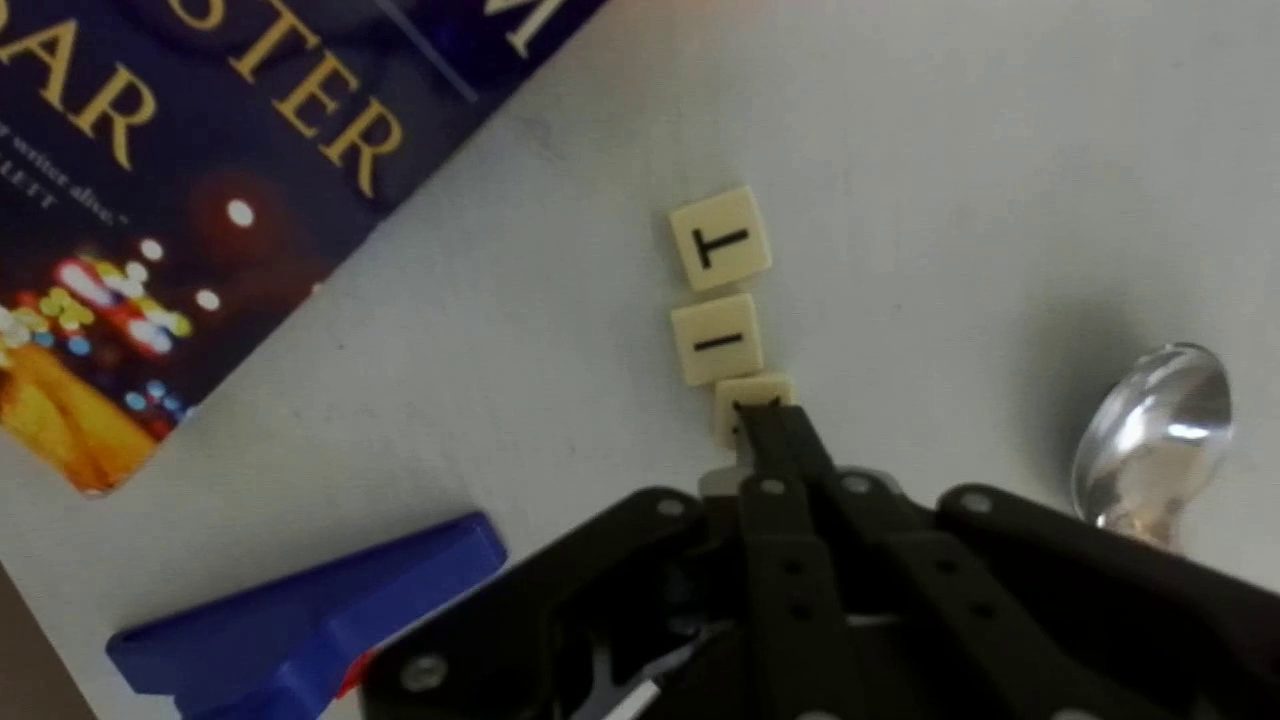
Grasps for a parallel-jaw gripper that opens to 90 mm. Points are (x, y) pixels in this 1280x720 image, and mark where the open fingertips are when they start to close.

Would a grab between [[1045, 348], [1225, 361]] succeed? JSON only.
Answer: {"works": true}

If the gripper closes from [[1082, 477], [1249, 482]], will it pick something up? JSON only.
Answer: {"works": false, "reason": "finger_hits_object"}

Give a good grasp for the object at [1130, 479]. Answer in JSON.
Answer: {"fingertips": [[1097, 542], [1161, 291]]}

